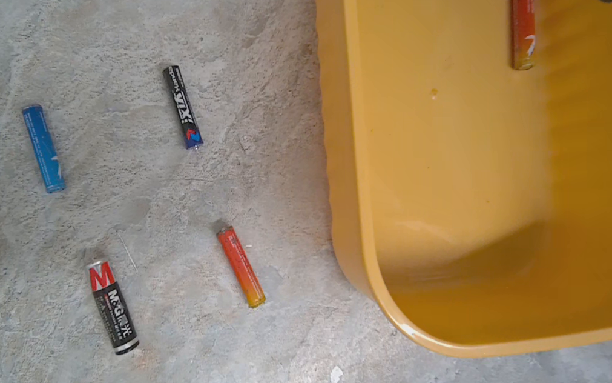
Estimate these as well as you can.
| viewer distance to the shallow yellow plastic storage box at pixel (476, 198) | 10.5 inches |
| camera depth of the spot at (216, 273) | 8.5 inches |
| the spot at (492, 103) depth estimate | 10.7 inches |
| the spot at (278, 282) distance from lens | 9.0 inches |
